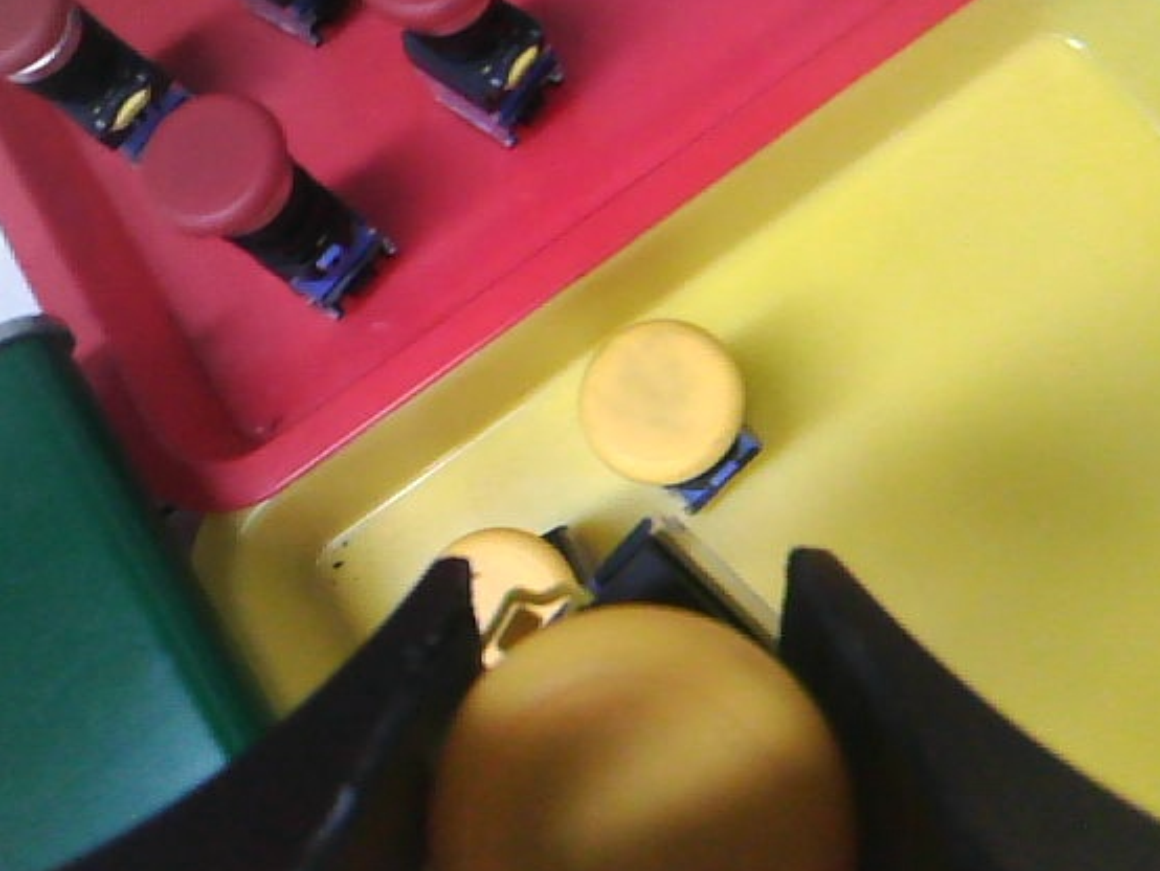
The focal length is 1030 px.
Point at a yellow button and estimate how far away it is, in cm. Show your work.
Position in the image: (645, 756)
Edge pixels: (449, 742), (834, 742)
Size in the image = 834 − 449 = 385 px
Real size ≈ 3.3 cm
Distance = focal length × real size / size in the image = 1030 × 3.3 / 385 = 8.8 cm
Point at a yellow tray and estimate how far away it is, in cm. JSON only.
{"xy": [1012, 338], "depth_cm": 29.7}
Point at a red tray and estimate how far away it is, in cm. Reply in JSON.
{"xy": [761, 1], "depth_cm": 33.3}
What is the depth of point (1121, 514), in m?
0.282
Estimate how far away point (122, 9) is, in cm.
36.3
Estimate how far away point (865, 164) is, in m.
0.316
